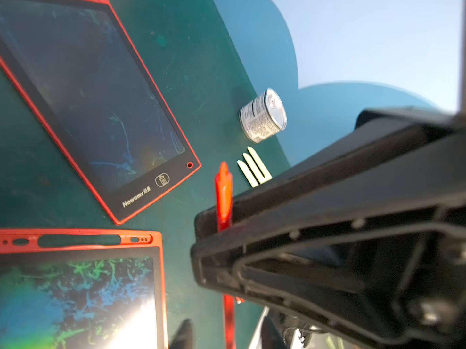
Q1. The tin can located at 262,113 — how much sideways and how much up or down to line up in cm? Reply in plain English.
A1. Needs 6.1 centimeters right and 4.2 centimeters up to point at the tin can located at 262,113.

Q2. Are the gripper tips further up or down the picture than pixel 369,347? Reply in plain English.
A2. In the picture, the gripper tips appear further up.

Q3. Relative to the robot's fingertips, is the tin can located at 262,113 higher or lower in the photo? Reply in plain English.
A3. The tin can located at 262,113 is higher in the photo.

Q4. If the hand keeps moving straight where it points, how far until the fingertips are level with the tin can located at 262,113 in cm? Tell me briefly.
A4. 33.5 centimeters.

